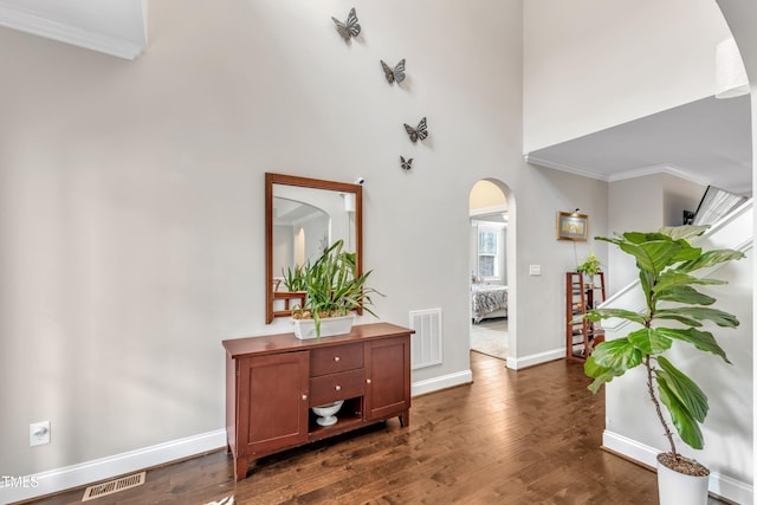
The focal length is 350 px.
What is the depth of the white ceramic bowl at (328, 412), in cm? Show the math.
Edge pixels: (312, 410), (344, 401)
True size: about 23.4 cm
Size in the image = sqrt((344 - 312)^2 + (410 - 401)^2) = 33 px
Depth = focal length * true size / size in the image = 350 * 23.4 / 33 = 248.2 cm
